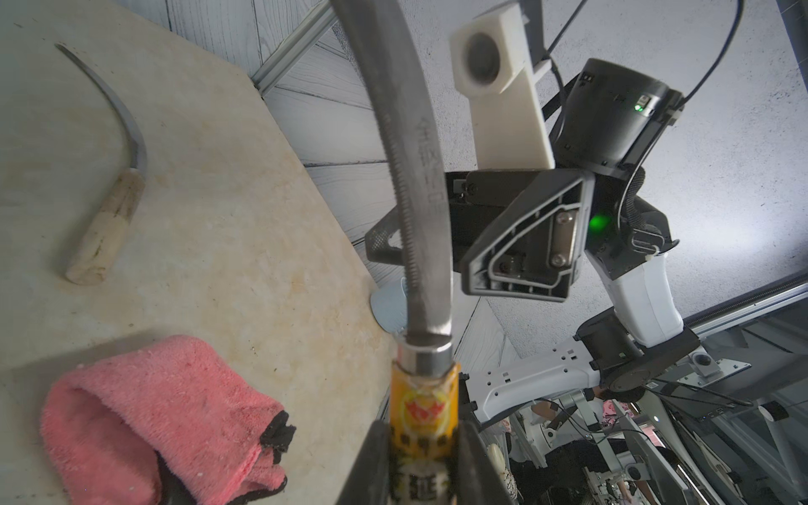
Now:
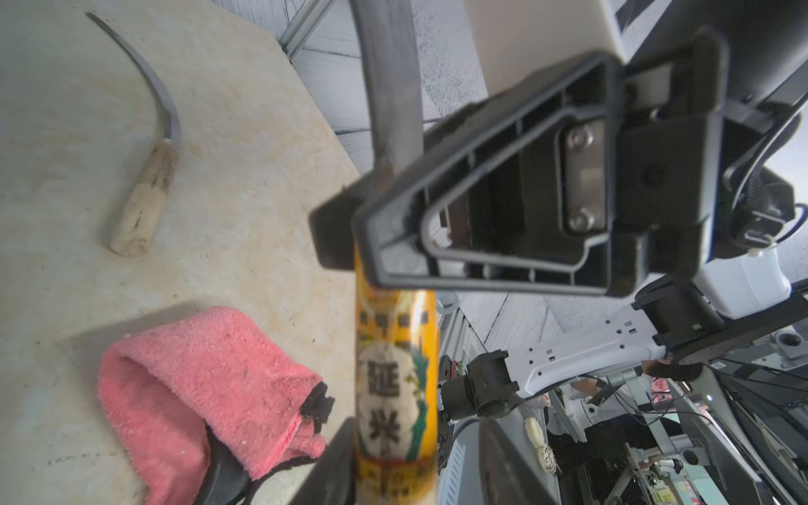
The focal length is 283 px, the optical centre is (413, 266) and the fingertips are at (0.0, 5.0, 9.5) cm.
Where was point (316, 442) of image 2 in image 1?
[275, 473]
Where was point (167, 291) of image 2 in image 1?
[123, 320]
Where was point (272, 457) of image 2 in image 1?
[228, 489]
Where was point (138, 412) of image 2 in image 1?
[85, 447]
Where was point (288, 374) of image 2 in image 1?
[249, 404]
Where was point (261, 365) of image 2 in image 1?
[221, 394]
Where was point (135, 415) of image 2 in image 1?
[81, 450]
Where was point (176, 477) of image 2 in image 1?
out of view
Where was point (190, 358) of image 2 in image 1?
[147, 388]
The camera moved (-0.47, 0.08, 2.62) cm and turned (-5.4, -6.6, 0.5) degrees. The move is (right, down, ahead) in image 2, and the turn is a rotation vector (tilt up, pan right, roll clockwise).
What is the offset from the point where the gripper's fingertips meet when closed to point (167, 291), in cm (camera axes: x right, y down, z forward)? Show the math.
In image 1: (123, 320)
Lens distortion: small
Corrected for the turn = (123, 320) rotated by (5.4, 6.6, -0.5) degrees = (186, 291)
Shift in x = 186 - 167 = 19 px
Pixels from centre = 186 - 413 = -227 px
Depth = (focal length * move right - pixels from centre * move ahead) / shift = (283 * (-0.47) - (-227) * 2.62) / 19 = (-133.01 - (-594.74)) / 19 = 461.73 / 19 = 24.3 cm
Right of the camera ≈ -21.3 cm
Down from the camera ≈ 1.9 cm
Offset = (right, down, depth) - fingertips = (-21.3, 1.9, 24.3) - (0.0, 5.0, 9.5) = (-21.3, -3.1, 14.8) cm
Between the fingers? no
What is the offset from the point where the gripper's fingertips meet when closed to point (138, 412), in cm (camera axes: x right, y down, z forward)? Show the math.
In image 1: (85, 447)
Lens distortion: small
Corrected for the turn = (85, 447) rotated by (5.4, 6.6, -0.5) degrees = (167, 397)
Shift in x = 167 - 138 = 29 px
Pixels from centre = 167 - 413 = -246 px
Depth = (focal length * move right - pixels from centre * move ahead) / shift = (283 * (-0.47) - (-246) * 2.62) / 29 = (-133.01 - (-644.52)) / 29 = 511.51 / 29 = 17.6 cm
Right of the camera ≈ -17.2 cm
Down from the camera ≈ 8.5 cm
Offset = (right, down, depth) - fingertips = (-17.2, 8.5, 17.6) - (0.0, 5.0, 9.5) = (-17.2, 3.5, 8.1) cm
Between the fingers? no
